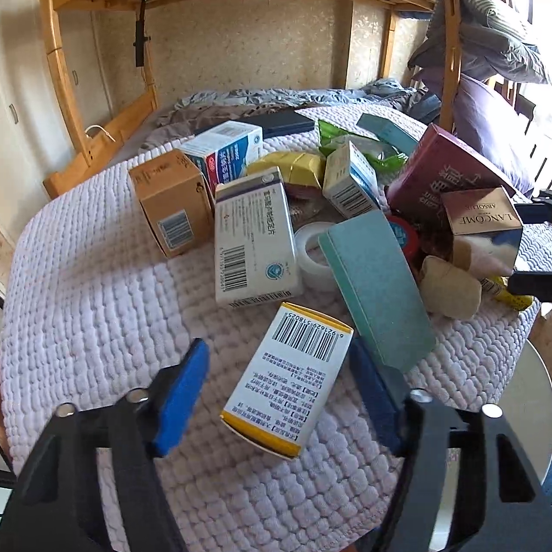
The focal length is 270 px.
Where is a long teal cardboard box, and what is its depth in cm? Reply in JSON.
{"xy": [374, 284], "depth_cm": 14.0}
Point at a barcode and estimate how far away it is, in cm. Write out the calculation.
Location: (305, 337)
Edge pixels: (279, 323), (334, 348)
Size in pixels = sqrt((334 - 279)**2 + (348 - 323)**2) = 60 px
Real size ~ 2.5 cm
Depth = focal length * real size / size in pixels = 270 * 2.5 / 60 = 11.2 cm
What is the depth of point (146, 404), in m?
0.07
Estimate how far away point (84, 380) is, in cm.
13.7
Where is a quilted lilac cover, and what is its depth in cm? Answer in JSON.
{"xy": [77, 301], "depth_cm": 17.4}
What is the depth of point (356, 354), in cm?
10.5
